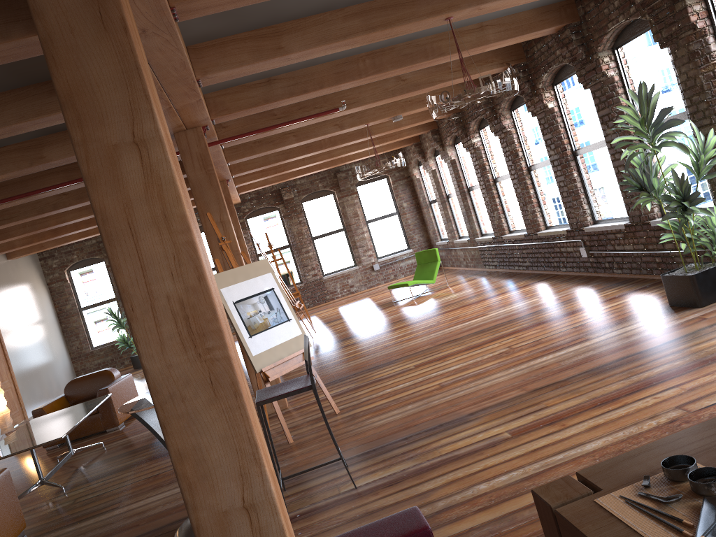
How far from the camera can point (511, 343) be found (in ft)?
20.7

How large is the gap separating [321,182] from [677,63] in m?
10.7

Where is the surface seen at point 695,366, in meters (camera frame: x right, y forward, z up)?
(2.31, 4.23, -0.86)

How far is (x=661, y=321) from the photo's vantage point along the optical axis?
5503 millimetres

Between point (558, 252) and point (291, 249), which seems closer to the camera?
point (558, 252)

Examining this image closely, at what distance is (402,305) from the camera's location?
11485 millimetres

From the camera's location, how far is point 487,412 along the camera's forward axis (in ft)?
15.0

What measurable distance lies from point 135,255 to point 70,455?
230 inches

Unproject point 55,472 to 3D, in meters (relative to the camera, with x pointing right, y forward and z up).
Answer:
(-3.10, 6.35, -2.38)

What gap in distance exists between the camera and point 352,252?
16121 mm

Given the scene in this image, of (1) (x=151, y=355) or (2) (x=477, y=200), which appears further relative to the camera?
(2) (x=477, y=200)

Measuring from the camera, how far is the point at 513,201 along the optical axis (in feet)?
35.7

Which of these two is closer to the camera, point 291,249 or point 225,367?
point 225,367

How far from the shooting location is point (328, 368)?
789 centimetres

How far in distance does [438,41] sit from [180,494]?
5.18 metres

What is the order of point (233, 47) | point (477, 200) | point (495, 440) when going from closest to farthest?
1. point (495, 440)
2. point (233, 47)
3. point (477, 200)

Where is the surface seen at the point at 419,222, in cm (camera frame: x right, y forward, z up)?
(161, 1627, 45)

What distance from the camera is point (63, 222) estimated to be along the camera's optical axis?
1036 centimetres

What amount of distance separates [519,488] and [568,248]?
636 centimetres

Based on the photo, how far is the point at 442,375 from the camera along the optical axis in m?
5.91

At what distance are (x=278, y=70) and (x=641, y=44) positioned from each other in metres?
3.87

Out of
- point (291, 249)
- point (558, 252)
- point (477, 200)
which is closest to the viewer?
point (558, 252)

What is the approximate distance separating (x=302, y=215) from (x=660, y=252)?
1012 centimetres
